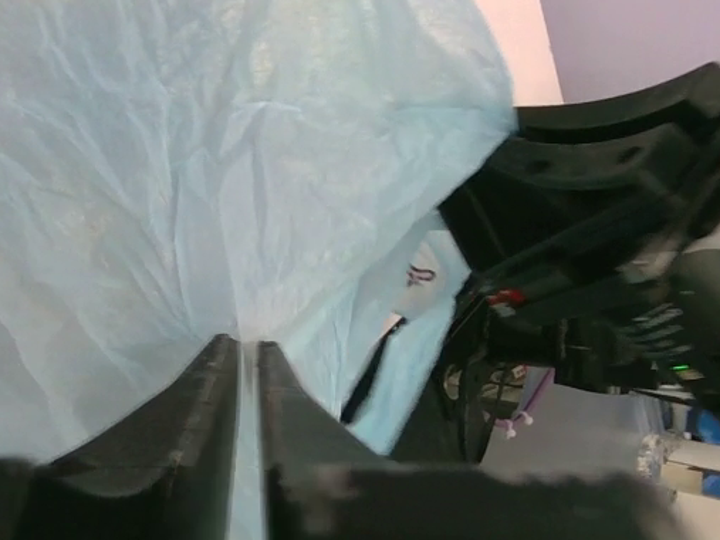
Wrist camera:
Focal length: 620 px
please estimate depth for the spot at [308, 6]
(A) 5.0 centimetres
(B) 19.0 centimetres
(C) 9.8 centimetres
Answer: B
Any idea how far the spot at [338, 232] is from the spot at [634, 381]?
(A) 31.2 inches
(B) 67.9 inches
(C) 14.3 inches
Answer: C
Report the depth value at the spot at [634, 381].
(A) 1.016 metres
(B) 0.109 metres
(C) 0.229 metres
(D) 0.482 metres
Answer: D
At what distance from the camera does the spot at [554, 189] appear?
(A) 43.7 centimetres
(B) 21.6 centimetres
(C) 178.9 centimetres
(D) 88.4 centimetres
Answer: B
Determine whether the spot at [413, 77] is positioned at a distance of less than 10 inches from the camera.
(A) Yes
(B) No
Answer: A
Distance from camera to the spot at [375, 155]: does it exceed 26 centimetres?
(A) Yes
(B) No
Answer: B
